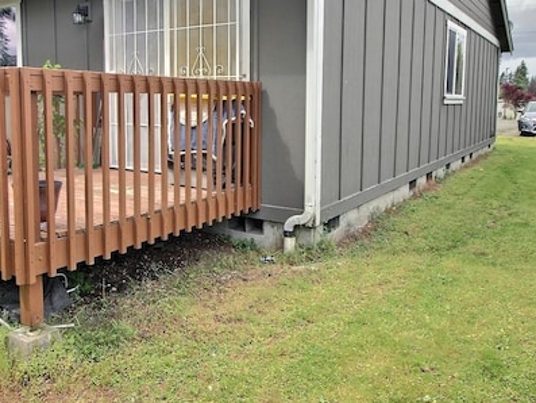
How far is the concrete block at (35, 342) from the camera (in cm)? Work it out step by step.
Opposite edges: (4, 338), (58, 336)
True size ≈ 28.6 cm
Size in the image = √((58 - 4)² + (338 - 336)²) = 54 px
Focal length ≈ 490 px
Distance from the camera = focal length × true size / size in the image = 490 × 28.6 / 54 = 259.5 cm
